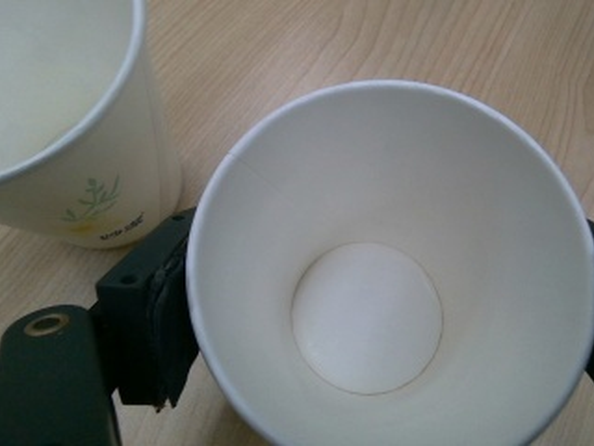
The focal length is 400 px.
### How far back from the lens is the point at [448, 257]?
From the viewpoint of this photo, the point at [448, 257] is 0.111 meters away.

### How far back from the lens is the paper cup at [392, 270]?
From the viewpoint of this photo, the paper cup at [392, 270] is 0.131 meters away.

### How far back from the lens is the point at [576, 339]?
From the viewpoint of this photo, the point at [576, 339] is 0.066 meters away.

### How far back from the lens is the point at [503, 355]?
From the viewpoint of this photo, the point at [503, 355] is 0.080 meters away.

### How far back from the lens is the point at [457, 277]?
From the viewpoint of this photo, the point at [457, 277] is 0.108 meters away.

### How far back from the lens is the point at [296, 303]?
From the viewpoint of this photo, the point at [296, 303] is 0.128 meters away.

